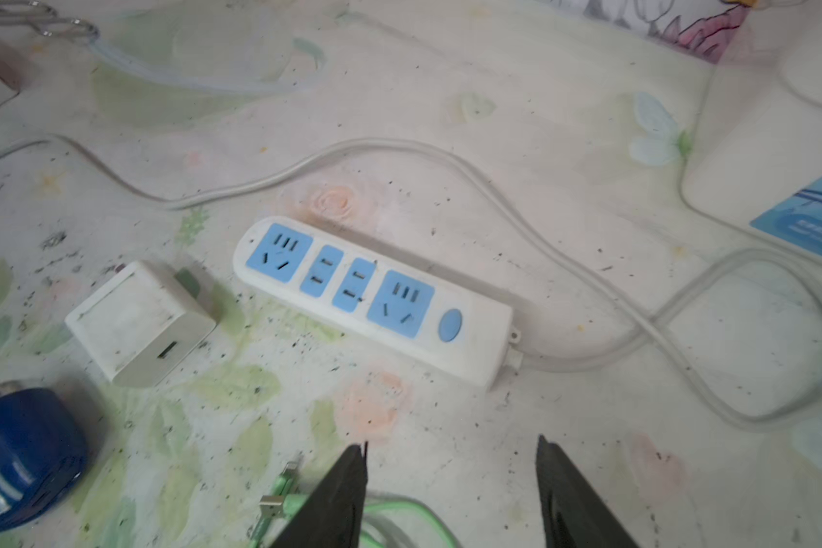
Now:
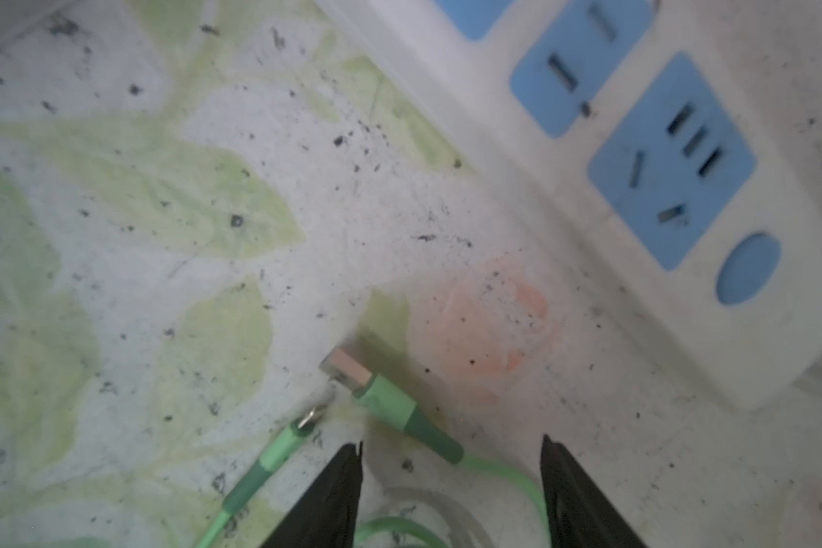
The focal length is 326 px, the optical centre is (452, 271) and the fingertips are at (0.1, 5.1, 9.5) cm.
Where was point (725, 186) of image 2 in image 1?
[424, 301]
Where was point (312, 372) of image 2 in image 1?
[291, 451]
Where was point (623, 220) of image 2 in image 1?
[386, 327]
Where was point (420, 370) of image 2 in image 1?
[344, 434]
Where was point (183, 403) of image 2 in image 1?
[234, 486]
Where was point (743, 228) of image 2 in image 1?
[441, 311]
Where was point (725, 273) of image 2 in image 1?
[440, 330]
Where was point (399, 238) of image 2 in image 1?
[323, 373]
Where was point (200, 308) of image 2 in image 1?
[243, 434]
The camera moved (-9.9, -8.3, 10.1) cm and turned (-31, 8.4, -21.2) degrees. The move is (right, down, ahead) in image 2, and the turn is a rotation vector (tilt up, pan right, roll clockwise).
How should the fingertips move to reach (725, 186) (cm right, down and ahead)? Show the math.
In image 1: (424, 301)
Lens distortion: small
Corrected for the turn = (424, 301) rotated by (31, -8.4, 21.2) degrees = (395, 91)
Parallax in x = 395 - 725 = -330 px
Pixels from centre = 395 - 452 = -57 px
Depth = (focal length * move right - pixels from centre * move ahead) / parallax = (326 * (-9.9) - (-57) * 10.1) / (-330) = (-3227.4 - (-575.7)) / (-330) = -2651.7 / (-330) = 8.0 cm
Right of the camera = (x - centre x) * depth / focal length = (725 - 452) * 8.0 / 326 = 6.7 cm
Down from the camera = (y - centre y) * depth / focal length = (186 - 271) * 8.0 / 326 = -2.1 cm
Offset = (right, down, depth) - fingertips = (6.7, -2.1, 8.0) - (0.1, 5.1, 9.5) = (6.6, -7.2, -1.5) cm
If I closed now, would that point be between the fingertips? no
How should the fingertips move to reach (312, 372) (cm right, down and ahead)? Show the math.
In image 1: (291, 451)
Lens distortion: small
Corrected for the turn = (291, 451) rotated by (31, -8.4, 21.2) degrees = (221, 193)
Parallax in y = 193 - 372 = -179 px
Pixels from centre = 193 - 271 = -78 px
Depth = (focal length * move down - pixels from centre * move ahead) / parallax = (326 * (-8.3) - (-78) * 10.1) / (-179) = (-2705.8 - (-787.8)) / (-179) = -1918 / (-179) = 10.7 cm
Right of the camera ~ -4.6 cm
Down from the camera ~ 3.1 cm
Offset = (right, down, depth) - fingertips = (-4.6, 3.1, 10.7) - (0.1, 5.1, 9.5) = (-4.7, -2.0, 1.2) cm
If I closed now, would that point be between the fingertips? no
